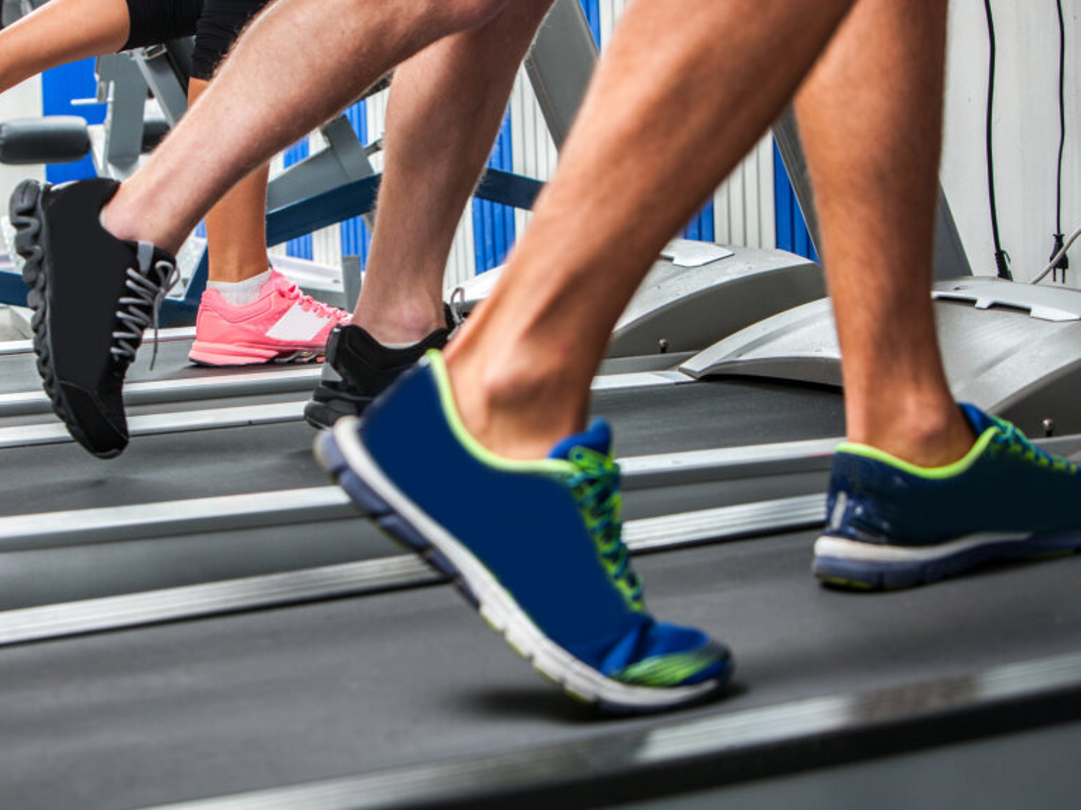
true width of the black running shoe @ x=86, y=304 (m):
0.12
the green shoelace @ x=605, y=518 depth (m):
1.40
